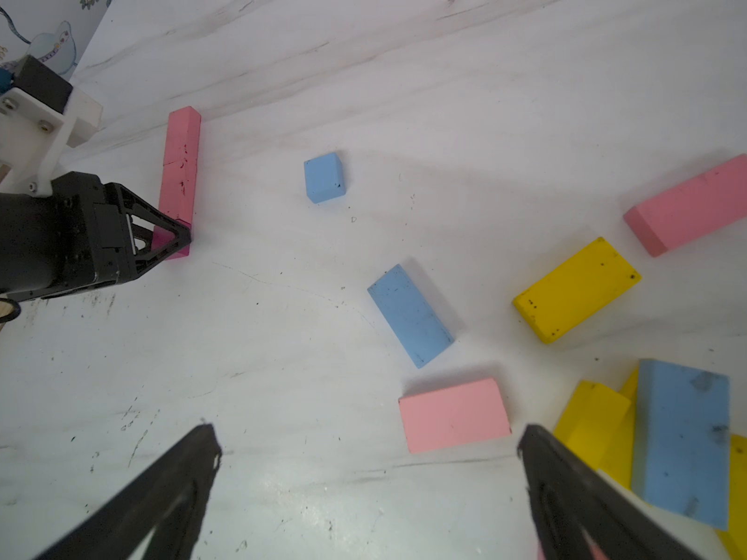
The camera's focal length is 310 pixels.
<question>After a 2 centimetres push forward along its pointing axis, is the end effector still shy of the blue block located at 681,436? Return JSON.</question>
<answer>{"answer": true}</answer>
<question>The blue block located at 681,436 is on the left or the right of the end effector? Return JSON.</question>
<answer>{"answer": "right"}</answer>
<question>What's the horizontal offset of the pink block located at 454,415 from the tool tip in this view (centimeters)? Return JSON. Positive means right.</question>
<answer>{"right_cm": 5.2}</answer>
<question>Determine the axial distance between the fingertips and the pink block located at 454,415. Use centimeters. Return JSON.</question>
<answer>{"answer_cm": 6.8}</answer>
